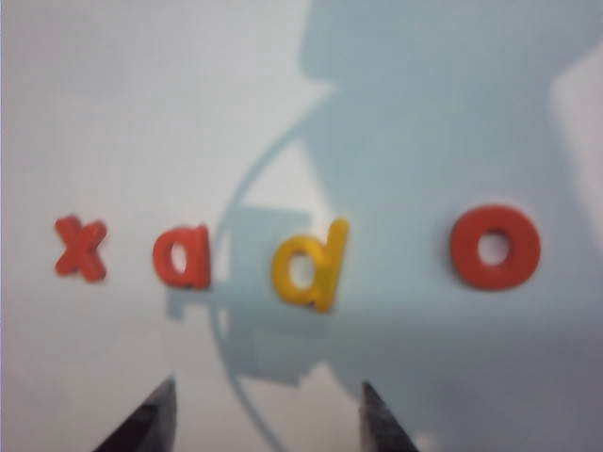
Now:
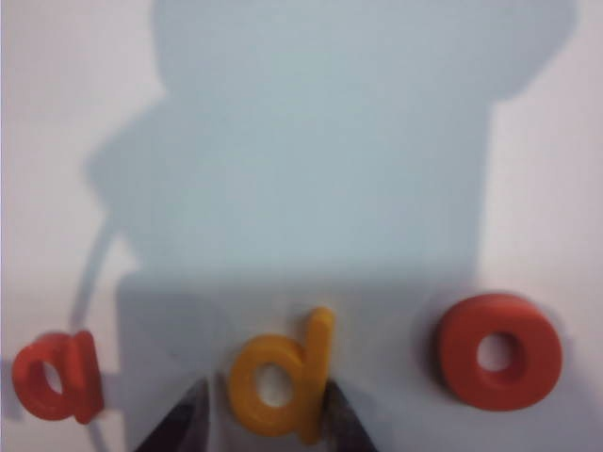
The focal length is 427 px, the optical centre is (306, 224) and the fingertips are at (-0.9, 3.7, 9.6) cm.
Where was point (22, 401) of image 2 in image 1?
[158, 270]
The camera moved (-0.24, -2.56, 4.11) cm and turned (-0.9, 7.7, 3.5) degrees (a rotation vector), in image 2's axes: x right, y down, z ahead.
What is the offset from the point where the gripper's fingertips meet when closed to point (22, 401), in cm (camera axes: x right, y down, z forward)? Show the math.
In image 1: (158, 270)
Lens distortion: small
Corrected for the turn = (158, 270) rotated by (0.9, -7.7, -3.5) degrees = (94, 277)
Parallax in y = 277 - 401 = -124 px
Pixels from centre = 277 - 224 = 53 px
Depth = (focal length * move down - pixels from centre * move ahead) / parallax = (427 * (-2.56) - 53 * 4.11) / (-124) = (-1093.12 - 217.83) / (-124) = -1310.95 / (-124) = 10.6 cm
Right of the camera = (x - centre x) * depth / focal length = (22 - 306) * 10.6 / 427 = -7.1 cm
Down from the camera = (y - centre y) * depth / focal length = (401 - 224) * 10.6 / 427 = 4.4 cm
From the fingertips = (right, down, depth) - fingertips = (-7.1, 4.4, 10.6) - (-0.9, 3.7, 9.6) = (-6.2, 0.7, 1.0) cm
Would closing now pinch that exact spot? no
